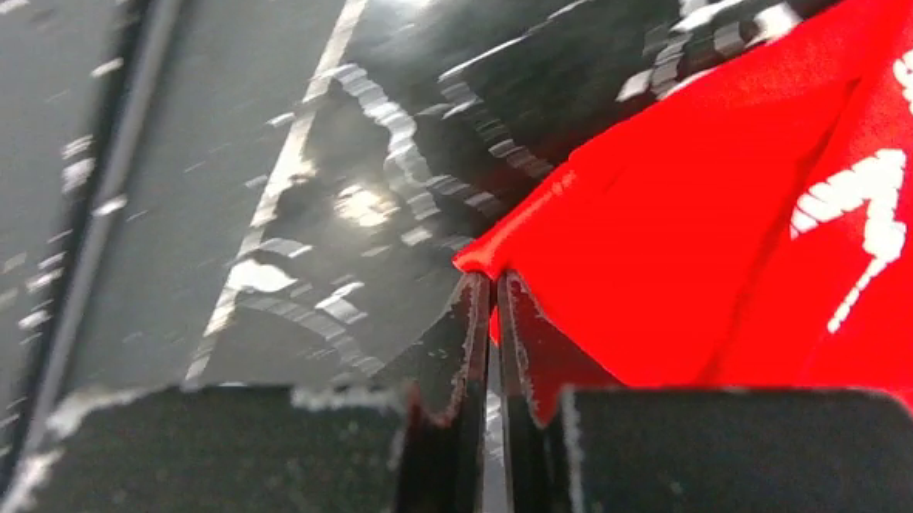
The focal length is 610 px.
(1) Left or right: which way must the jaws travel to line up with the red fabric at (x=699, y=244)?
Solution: Right!
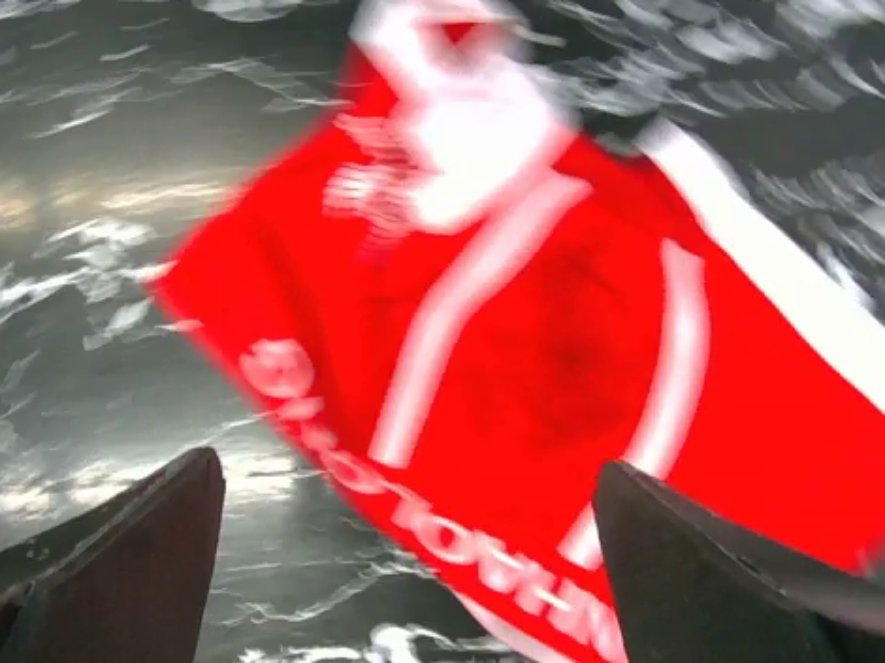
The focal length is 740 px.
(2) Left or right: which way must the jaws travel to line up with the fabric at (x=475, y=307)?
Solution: Right!
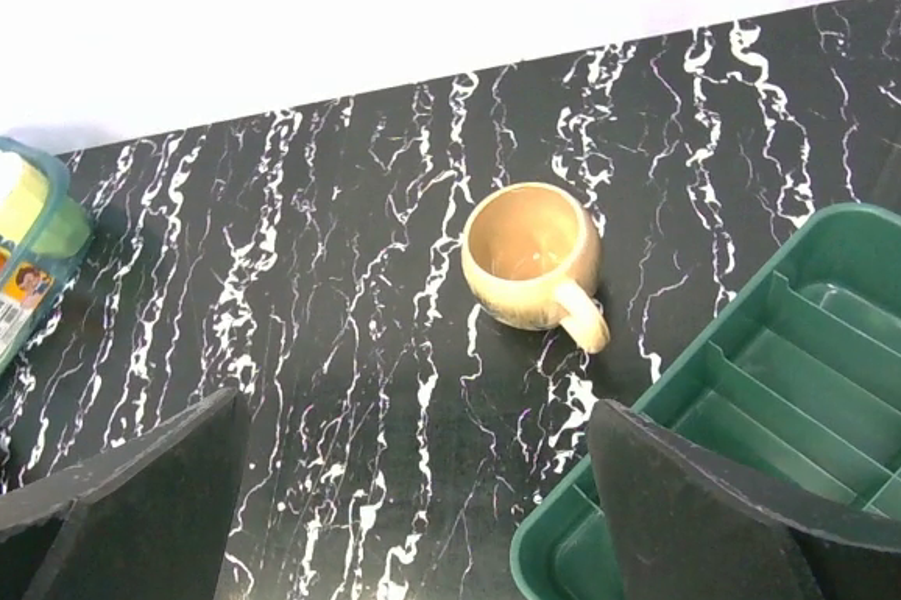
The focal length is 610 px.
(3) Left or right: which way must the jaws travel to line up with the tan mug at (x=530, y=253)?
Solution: Right!
